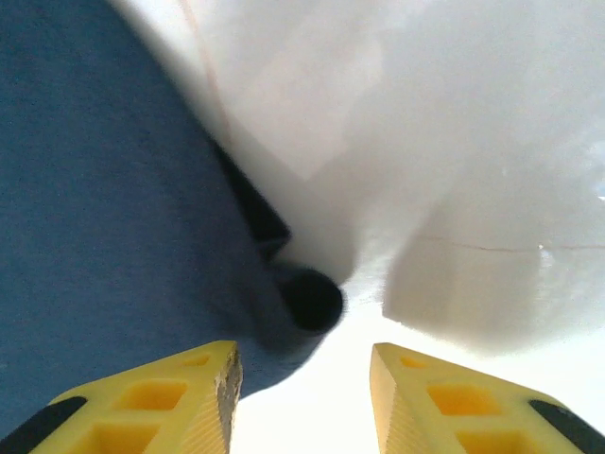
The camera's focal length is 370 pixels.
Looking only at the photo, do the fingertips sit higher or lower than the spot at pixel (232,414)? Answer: higher
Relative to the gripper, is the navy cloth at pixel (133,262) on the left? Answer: yes
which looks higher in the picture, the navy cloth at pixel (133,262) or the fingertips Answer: the navy cloth at pixel (133,262)
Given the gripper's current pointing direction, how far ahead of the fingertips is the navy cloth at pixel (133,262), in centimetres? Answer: 3.3 cm
